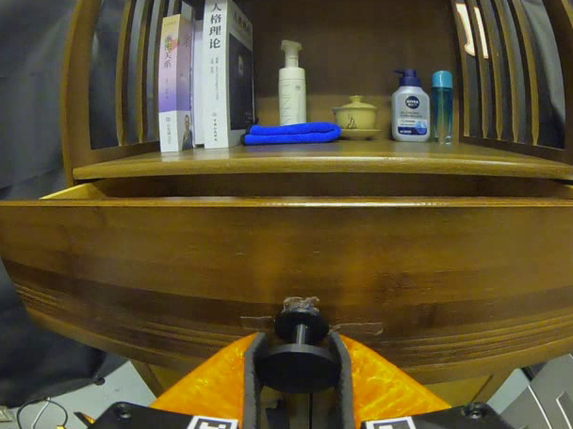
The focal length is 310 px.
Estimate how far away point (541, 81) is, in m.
0.26
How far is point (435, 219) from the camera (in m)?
0.14
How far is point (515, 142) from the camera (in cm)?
33.6
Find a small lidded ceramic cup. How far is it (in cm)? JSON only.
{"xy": [356, 117], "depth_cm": 45.5}
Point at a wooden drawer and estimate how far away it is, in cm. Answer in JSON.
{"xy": [326, 262], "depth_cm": 15.4}
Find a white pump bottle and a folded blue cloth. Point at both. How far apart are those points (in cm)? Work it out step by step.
White pump bottle: pixel (291, 85), depth ≈ 44.1 cm
Folded blue cloth: pixel (291, 134), depth ≈ 41.2 cm
Gap in the image plane ≈ 10.5 cm
Depth gap = 44.1 − 41.2 = 2.9 cm
Distance = √(gap in the image plane² + depth gap²) = √(10.5² + 2.9²) = 10.9 cm
